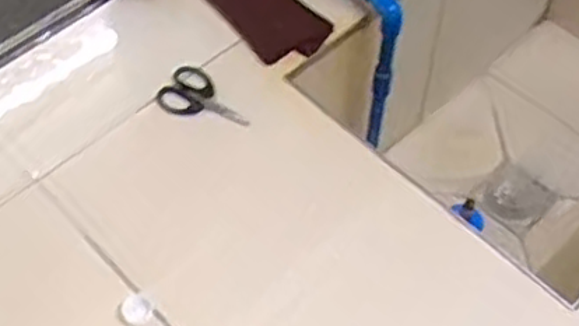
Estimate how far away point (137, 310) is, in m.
0.759
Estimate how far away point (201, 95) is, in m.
0.919
